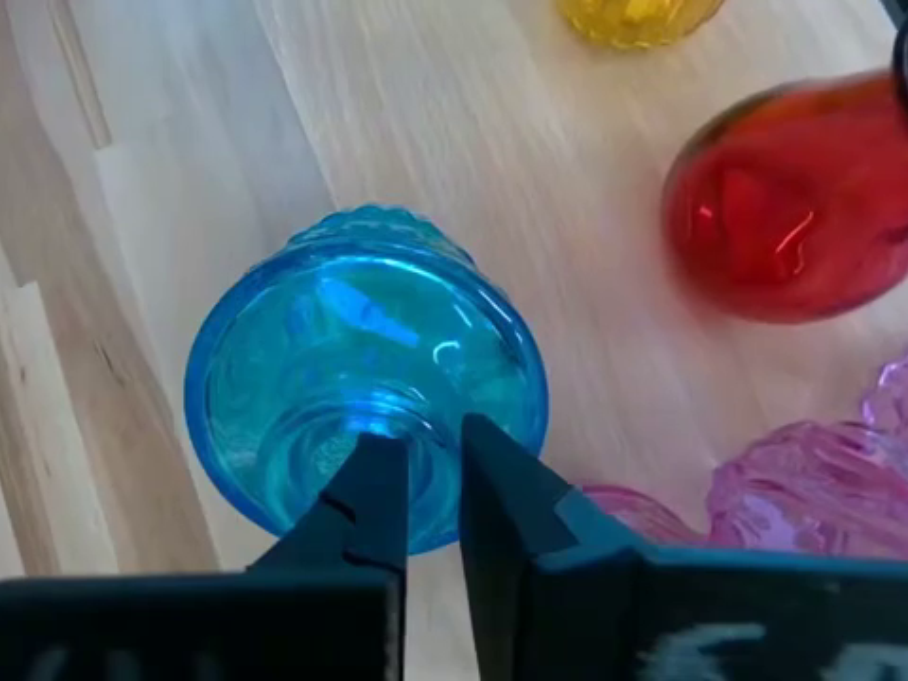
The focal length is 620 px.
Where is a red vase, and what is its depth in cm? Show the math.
Position in the image: (816, 178)
Edge pixels: (788, 86), (897, 283)
Size in pixels = sqrt((897 - 788)^2 + (283 - 86)^2) = 225 px
Actual size: about 5.7 cm
Depth = focal length * actual size / size in pixels = 620 * 5.7 / 225 = 15.7 cm
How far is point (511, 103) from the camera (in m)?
0.22
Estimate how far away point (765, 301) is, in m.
0.17
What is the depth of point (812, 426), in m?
0.17
